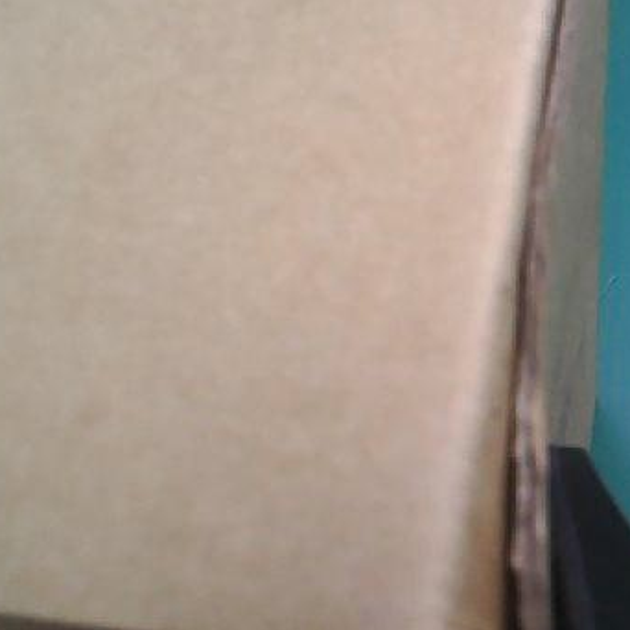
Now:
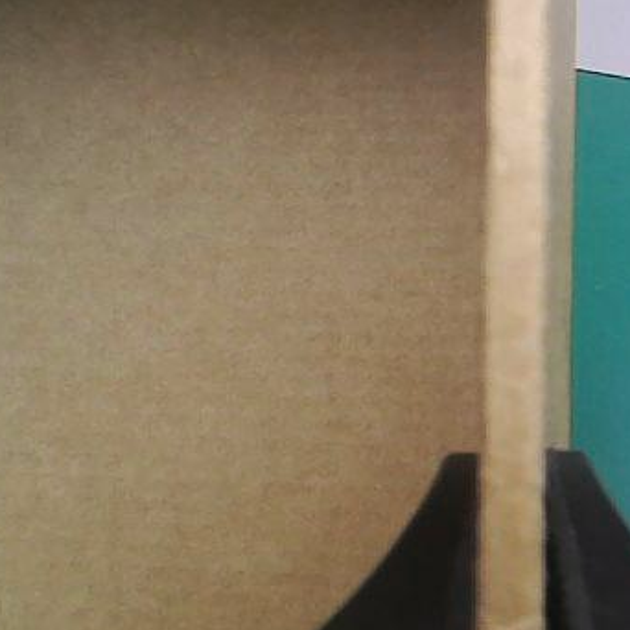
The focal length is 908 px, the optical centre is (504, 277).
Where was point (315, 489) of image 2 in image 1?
out of view
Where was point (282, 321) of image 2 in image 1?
out of view
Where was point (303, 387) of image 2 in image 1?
out of view
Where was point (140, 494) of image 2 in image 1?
out of view
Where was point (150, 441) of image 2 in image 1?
out of view
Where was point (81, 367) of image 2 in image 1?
out of view
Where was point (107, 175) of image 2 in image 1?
out of view
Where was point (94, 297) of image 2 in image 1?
out of view
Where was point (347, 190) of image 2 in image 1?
out of view
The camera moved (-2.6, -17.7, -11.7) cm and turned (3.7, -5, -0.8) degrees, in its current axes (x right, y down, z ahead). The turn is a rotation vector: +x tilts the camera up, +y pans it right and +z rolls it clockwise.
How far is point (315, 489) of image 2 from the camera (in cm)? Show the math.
In image 1: out of view, so can't triangulate
Estimated depth: about 17.8 cm
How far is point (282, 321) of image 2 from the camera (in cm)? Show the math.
In image 1: out of view, so can't triangulate
Estimated depth: about 18.1 cm
